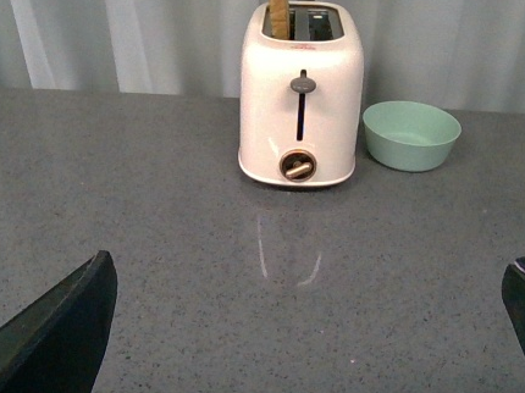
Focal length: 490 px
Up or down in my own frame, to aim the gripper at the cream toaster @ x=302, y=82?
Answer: It's down.
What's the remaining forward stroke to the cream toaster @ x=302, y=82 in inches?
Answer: Looks like 14.2 in.
